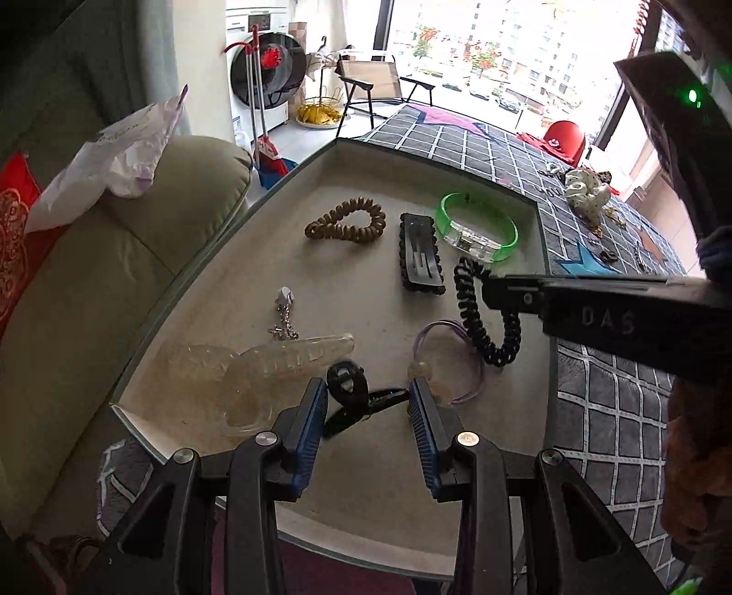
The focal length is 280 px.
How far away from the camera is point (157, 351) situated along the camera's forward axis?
120 mm

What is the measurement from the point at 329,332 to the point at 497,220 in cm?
19.1

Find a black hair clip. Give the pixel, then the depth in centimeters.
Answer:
(419, 259), 19.3 centimeters

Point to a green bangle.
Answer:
(477, 227)

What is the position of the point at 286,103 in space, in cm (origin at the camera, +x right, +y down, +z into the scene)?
(-54.3, -138.6, 142.6)

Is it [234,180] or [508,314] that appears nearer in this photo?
[508,314]

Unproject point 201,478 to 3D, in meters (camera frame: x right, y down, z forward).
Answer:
(-0.049, 0.048, 0.062)

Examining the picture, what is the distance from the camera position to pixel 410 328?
170mm

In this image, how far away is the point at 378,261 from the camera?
0.641 ft

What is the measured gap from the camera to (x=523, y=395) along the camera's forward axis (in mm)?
152

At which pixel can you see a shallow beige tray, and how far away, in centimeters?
(320, 321), 16.5 centimeters

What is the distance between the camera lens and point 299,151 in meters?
1.35

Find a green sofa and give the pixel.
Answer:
[114, 275]

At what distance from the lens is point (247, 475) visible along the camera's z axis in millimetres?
60

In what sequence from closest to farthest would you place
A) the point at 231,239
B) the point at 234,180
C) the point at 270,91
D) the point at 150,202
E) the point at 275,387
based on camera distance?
the point at 275,387, the point at 231,239, the point at 150,202, the point at 234,180, the point at 270,91

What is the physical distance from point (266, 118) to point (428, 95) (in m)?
1.00

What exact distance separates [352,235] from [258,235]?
0.219 feet

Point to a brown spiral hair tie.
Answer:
[345,221]

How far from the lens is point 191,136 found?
0.38m

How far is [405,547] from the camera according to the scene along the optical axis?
0.10m

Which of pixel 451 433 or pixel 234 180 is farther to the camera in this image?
pixel 234 180

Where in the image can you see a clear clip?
(274,362)

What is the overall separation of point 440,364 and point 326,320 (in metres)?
0.07
